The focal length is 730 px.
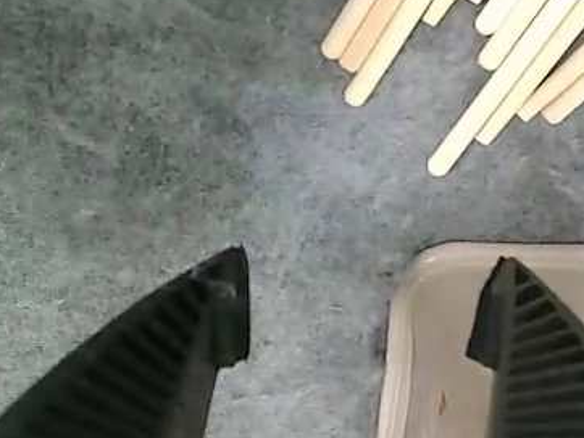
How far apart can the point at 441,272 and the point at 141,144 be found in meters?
0.090

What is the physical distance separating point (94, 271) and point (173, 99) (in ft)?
0.185

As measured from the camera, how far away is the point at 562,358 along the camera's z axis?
0.350 ft

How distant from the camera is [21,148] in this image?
0.188m

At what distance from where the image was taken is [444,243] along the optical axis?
0.209m

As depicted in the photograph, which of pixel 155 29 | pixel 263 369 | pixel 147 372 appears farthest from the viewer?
pixel 263 369

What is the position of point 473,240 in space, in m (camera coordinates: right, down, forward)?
(0.052, 0.006, 0.211)

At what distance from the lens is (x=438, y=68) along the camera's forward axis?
18.3 centimetres

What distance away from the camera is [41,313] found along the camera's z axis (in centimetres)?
21.2

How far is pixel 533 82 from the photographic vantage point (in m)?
0.182

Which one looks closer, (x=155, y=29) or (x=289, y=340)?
(x=155, y=29)

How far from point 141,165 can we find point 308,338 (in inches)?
2.90

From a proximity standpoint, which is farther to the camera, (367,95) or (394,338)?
(394,338)

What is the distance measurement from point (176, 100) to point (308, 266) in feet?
0.201

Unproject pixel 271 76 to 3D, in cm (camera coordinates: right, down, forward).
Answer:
(-0.5, -3.6, 18.2)

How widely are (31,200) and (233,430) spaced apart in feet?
0.319

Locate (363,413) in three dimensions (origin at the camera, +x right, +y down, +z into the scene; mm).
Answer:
(22, 61, 238)

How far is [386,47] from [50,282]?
4.45 inches

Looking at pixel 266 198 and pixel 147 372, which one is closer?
pixel 147 372

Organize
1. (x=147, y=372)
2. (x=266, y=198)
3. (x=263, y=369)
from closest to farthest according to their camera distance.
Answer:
(x=147, y=372)
(x=266, y=198)
(x=263, y=369)

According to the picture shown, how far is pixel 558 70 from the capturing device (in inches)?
7.17

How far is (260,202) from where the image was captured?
0.199 meters

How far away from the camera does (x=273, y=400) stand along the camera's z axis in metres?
0.232
